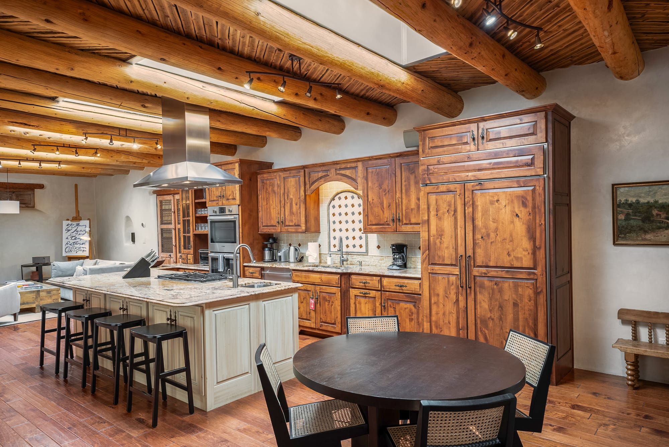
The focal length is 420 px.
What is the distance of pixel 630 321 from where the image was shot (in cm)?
390

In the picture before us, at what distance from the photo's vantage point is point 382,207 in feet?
17.2

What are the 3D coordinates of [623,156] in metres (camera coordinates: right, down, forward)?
(2.69, -0.62, 3.90)

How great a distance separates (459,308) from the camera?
4164 mm

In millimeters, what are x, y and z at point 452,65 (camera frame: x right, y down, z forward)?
(1098, -1465, 3904)

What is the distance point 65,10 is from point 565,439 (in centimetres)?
421

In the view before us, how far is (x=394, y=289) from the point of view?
482 centimetres

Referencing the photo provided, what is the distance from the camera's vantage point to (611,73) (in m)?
3.93

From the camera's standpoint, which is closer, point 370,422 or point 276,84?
point 370,422

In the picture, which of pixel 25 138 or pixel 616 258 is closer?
pixel 616 258

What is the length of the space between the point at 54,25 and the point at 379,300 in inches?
153

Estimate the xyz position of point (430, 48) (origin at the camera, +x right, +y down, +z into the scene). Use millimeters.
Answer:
(830, -1517, 3635)

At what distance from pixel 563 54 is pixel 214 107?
11.3 feet

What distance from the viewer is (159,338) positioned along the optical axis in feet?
10.5

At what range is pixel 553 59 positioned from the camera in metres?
3.91

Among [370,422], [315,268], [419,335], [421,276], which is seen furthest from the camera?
[315,268]

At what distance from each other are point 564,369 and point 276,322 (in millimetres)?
2750

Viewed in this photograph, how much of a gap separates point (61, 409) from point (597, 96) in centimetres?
553

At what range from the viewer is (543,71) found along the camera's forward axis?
4246mm

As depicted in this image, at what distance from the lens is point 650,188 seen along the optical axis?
3.79 metres

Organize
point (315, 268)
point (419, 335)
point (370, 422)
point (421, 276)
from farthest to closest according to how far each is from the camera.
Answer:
point (315, 268) > point (421, 276) > point (419, 335) > point (370, 422)

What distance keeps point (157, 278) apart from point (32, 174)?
774 cm

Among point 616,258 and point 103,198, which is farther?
point 103,198
